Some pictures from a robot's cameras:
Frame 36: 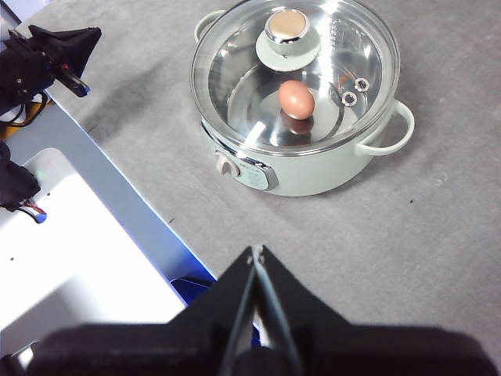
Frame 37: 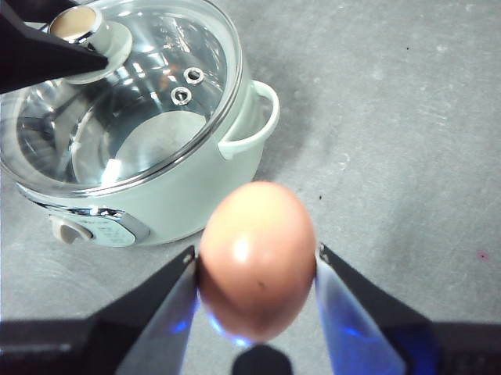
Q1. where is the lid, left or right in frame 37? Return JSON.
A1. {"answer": "left"}

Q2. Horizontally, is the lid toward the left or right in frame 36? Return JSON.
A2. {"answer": "right"}

